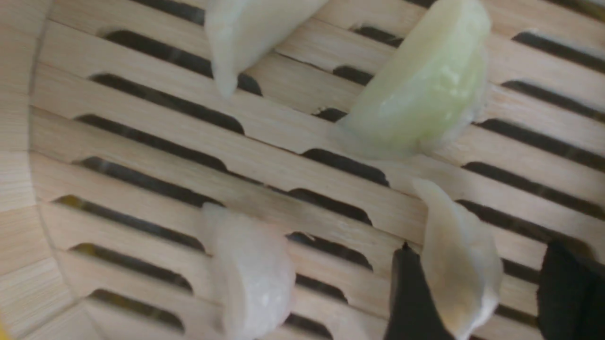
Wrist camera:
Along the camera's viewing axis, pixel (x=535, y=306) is 14 cm out.
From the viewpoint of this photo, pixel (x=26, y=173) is 14 cm away.
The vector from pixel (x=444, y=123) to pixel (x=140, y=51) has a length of 10 cm.
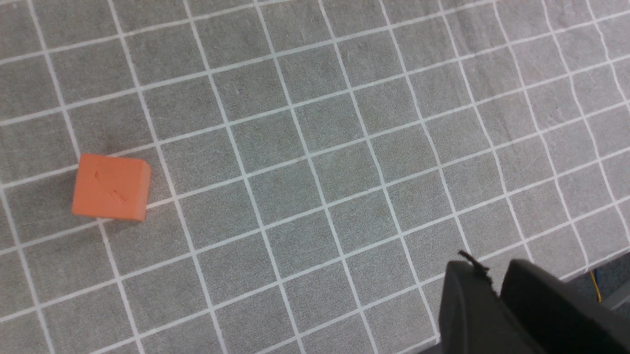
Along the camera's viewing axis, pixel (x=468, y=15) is 39 cm out.
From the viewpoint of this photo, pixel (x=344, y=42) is 35 cm away.
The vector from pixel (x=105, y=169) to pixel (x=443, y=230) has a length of 25 cm.
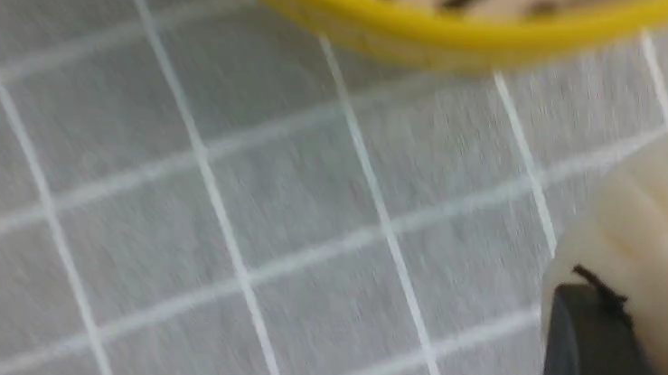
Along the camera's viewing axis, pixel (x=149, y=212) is 26 cm out.
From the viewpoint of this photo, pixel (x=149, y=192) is 26 cm away.
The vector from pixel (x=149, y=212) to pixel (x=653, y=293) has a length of 18 cm.
